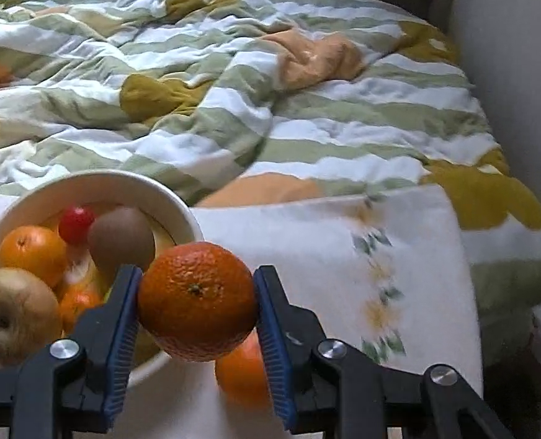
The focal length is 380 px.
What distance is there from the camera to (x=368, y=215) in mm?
354

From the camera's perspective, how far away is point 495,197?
48.3cm

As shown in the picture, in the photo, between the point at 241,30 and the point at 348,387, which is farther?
the point at 241,30

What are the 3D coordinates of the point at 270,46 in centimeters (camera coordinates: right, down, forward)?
(1.1, -36.0, 74.2)

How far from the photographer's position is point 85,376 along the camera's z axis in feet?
0.219

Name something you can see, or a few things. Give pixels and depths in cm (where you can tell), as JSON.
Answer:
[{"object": "rumpled striped floral quilt", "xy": [194, 105]}, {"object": "small red fruit", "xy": [76, 223], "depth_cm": 28.9}, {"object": "yellowish apple", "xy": [11, 319], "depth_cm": 18.7}, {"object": "kiwi", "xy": [123, 239], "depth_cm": 26.5}]

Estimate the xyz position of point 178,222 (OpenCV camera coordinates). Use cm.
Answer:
(-7.4, 0.3, 30.2)

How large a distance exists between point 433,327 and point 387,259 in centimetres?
7.4

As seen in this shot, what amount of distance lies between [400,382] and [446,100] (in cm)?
79.2

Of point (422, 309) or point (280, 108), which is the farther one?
point (280, 108)

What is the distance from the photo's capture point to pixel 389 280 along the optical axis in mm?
313

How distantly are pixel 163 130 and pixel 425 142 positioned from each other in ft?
1.572

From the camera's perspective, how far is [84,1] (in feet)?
2.997

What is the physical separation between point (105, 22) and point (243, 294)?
0.975 m

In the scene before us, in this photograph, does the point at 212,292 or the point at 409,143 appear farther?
the point at 409,143

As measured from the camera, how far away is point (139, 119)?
65.3cm

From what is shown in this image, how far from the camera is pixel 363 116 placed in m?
0.718

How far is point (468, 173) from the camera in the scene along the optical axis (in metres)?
0.535
